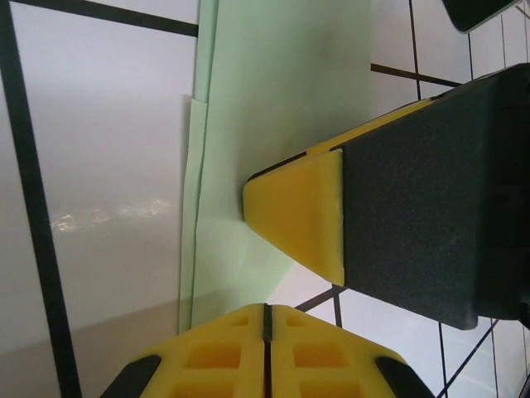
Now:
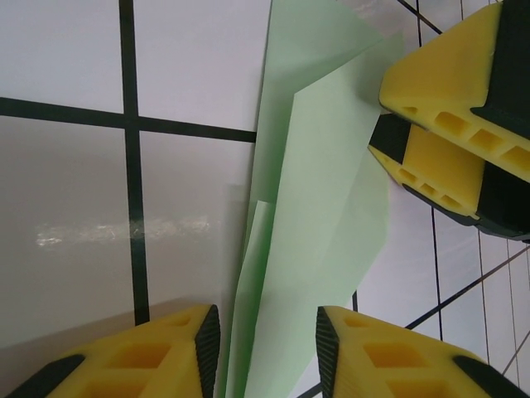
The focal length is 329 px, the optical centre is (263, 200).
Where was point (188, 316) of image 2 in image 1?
on the gripper
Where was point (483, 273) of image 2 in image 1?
hidden
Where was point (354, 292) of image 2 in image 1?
hidden
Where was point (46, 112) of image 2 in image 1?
out of view
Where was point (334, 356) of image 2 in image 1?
on the gripper
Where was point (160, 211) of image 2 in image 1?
[53, 107]
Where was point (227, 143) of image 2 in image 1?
[144, 31]
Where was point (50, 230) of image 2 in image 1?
out of view
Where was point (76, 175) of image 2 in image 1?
out of view
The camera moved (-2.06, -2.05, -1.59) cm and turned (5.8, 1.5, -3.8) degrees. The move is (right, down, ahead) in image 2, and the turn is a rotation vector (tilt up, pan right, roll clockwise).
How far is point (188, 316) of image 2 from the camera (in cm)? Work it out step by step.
Match in image 1: it moves with the camera, so can't triangulate
Depth by eye ≈ 8.2 cm
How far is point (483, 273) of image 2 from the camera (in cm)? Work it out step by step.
Match in image 1: hidden, so can't triangulate
Depth by eye ≈ 29.0 cm
